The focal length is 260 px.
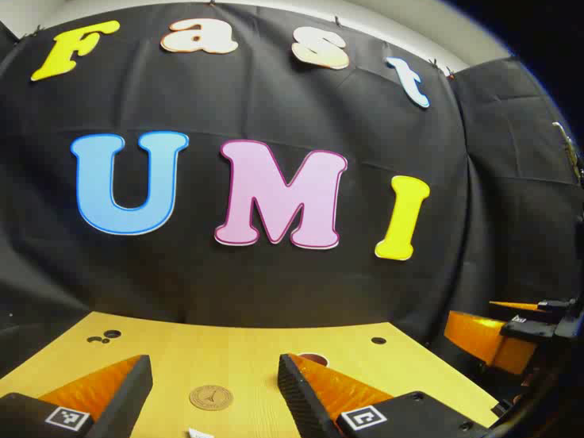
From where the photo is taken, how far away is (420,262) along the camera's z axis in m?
0.86

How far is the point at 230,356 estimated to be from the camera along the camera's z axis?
1.734 ft

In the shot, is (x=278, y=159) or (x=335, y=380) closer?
(x=335, y=380)

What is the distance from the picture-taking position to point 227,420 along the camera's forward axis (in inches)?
12.00

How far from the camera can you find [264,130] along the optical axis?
658mm

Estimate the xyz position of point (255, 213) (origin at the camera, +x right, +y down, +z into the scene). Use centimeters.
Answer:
(-9.6, -1.9, 68.1)

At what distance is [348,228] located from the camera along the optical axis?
75.4 centimetres

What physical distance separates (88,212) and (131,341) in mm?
419

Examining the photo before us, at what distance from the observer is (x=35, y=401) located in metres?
0.03

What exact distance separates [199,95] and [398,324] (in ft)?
3.65

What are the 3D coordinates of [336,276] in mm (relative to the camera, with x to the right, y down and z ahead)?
(142, 194, 761)

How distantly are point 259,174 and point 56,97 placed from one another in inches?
27.77

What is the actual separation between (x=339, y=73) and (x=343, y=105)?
0.13 m

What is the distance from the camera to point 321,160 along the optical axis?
0.70m

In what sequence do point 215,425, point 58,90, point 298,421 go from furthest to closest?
point 58,90
point 215,425
point 298,421

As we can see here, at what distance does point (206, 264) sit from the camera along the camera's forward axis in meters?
0.65

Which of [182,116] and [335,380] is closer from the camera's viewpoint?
[335,380]
